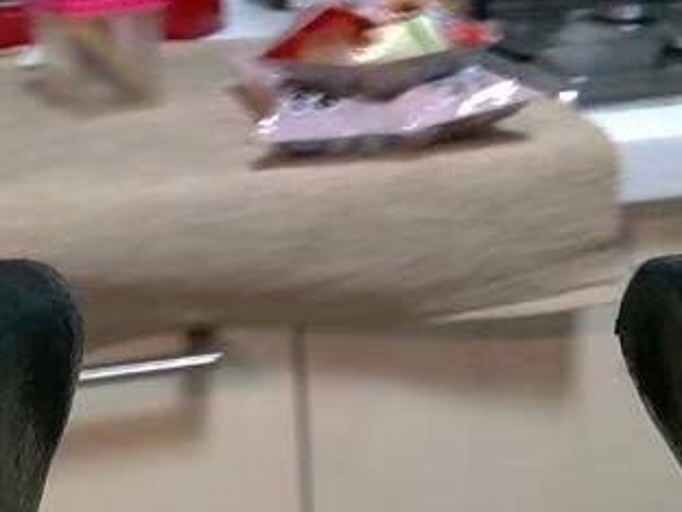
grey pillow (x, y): not visible
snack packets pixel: (379, 66)
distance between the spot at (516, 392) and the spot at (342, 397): 104 mm
